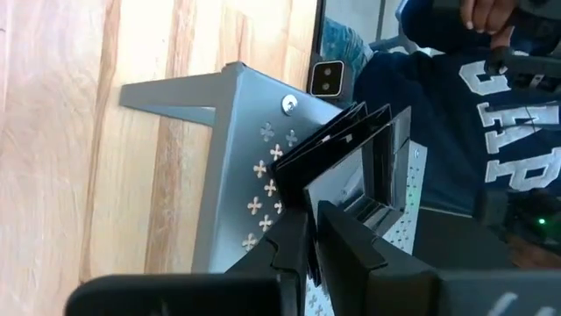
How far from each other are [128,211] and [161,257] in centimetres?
5.6

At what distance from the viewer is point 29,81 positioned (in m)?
0.180

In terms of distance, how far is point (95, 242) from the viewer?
0.218 meters

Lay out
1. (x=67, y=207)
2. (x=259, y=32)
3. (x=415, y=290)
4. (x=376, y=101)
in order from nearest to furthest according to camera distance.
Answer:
(x=415, y=290) → (x=67, y=207) → (x=259, y=32) → (x=376, y=101)

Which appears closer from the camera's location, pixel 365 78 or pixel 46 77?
pixel 46 77

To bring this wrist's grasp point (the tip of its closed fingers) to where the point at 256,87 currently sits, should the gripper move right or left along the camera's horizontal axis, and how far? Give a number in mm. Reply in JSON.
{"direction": "left", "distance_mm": 21}

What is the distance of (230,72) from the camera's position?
113 millimetres

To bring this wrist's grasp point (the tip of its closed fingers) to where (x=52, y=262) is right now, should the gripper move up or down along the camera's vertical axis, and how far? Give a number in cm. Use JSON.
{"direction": "down", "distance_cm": 5.3}

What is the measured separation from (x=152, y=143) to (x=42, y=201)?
3.31 inches

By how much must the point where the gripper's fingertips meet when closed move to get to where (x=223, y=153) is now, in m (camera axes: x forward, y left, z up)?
(0.001, 0.033, 0.022)

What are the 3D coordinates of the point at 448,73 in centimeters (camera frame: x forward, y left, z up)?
(54.9, -32.3, 17.1)

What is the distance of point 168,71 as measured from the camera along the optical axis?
0.242 m

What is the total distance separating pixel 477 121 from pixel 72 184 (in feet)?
1.938

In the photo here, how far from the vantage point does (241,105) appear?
0.367 feet

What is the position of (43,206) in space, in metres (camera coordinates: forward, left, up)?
(0.192, 0.164, -0.031)

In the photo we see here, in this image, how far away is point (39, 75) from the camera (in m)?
0.183

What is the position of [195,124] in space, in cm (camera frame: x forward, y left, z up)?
(26.7, 8.2, 3.4)

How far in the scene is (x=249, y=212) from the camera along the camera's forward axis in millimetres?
120

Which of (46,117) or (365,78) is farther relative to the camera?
(365,78)

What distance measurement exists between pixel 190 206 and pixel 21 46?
0.169 metres

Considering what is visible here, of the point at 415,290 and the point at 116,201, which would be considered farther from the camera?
the point at 116,201

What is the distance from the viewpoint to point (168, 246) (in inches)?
10.31

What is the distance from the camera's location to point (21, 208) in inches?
7.26

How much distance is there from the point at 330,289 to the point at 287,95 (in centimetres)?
8.1

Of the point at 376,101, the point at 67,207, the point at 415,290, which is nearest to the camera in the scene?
the point at 415,290

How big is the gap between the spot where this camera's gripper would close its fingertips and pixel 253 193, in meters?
0.025

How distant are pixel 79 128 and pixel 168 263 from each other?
140 mm
